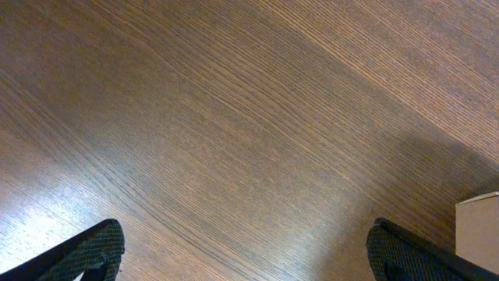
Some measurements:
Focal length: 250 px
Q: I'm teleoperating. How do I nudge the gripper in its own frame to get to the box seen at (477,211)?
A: Right 22.1 centimeters, then down 9.6 centimeters, then forward 11.9 centimeters.
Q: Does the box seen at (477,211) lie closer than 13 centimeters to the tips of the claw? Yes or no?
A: No.
